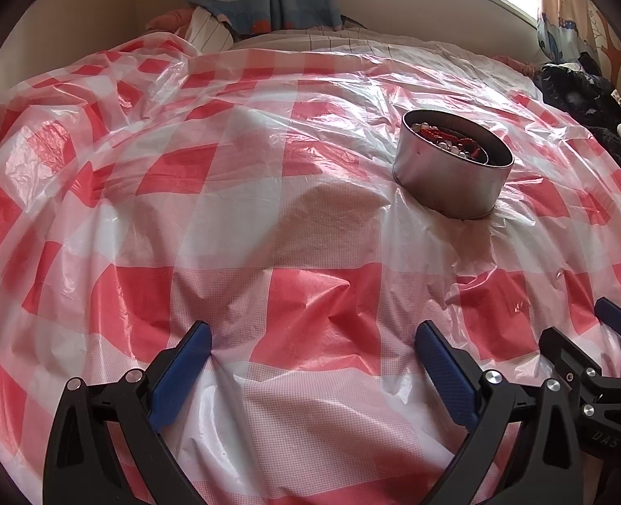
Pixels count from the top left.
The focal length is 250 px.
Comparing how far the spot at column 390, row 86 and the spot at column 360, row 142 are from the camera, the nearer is the spot at column 360, row 142.
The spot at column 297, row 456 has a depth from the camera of 2.6 inches.
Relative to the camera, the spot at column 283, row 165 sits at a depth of 5.8 inches.
